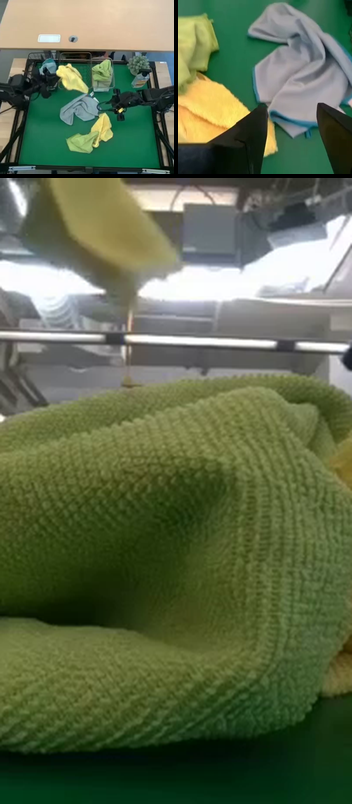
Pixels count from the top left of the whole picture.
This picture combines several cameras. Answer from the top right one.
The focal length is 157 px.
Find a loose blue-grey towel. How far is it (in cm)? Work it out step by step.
Pixel: (306, 72)
Edges: (265, 103), (332, 36)
Size in pixels = √((332 − 265)² + (103 − 36)²) = 95 px
True size ≈ 17.5 cm
Depth = focal length × true size / size in pixels = 157 × 17.5 / 95 = 28.9 cm
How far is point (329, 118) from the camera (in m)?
0.08
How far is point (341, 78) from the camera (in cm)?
27.8
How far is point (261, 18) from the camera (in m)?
0.34
